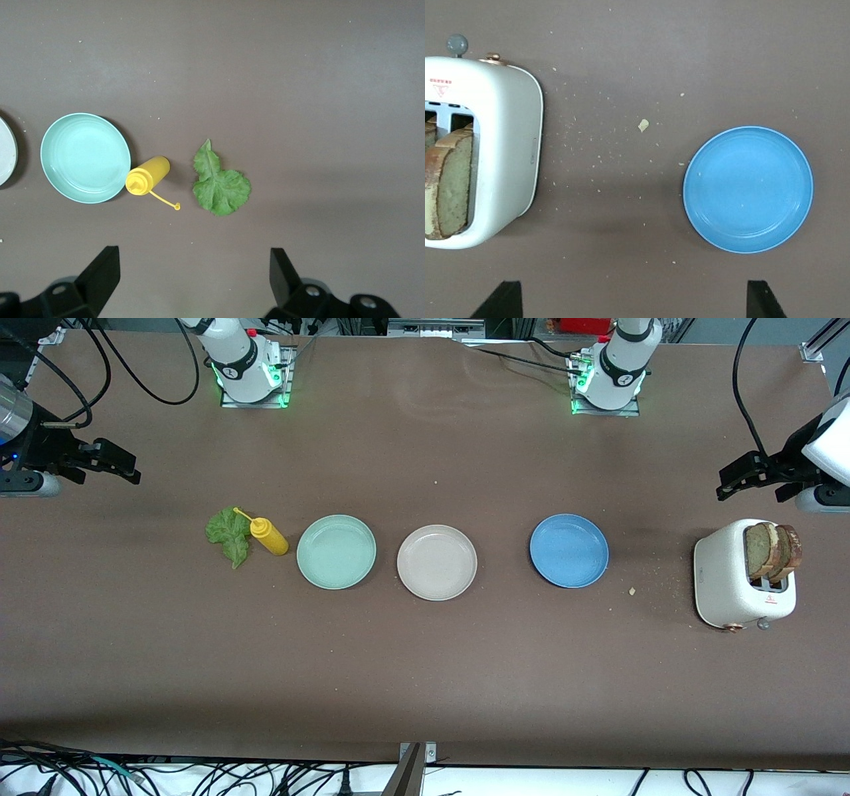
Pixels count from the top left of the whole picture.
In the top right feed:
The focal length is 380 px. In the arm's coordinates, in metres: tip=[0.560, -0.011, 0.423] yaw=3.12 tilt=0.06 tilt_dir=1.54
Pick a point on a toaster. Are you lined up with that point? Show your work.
Toaster: at (489, 141)
Going straight down, the gripper lands at: (653, 145)
Gap right in the picture ≈ -0.181 m
Gap up in the picture ≈ 0.031 m
Picture right, in the arm's axes = (cos(yaw), sin(yaw)) = (cos(3.12), sin(3.12)) = (-1.000, 0.022)
Picture up, in the arm's axes = (-sin(yaw), cos(yaw)) = (-0.022, -1.000)
Move = gap right × picture right + gap up × picture up = -0.181 × (-1.000, 0.022) + 0.031 × (-0.022, -1.000) = (0.180, -0.035) m
Target = tip + move = (0.560, -0.011) + (0.180, -0.035) = (0.740, -0.046) m
Length of the move = √(0.180² + (-0.035)²) = 0.183 m
Lined up (within 0.02 m)? 0.183 ≥ 0.02, so no
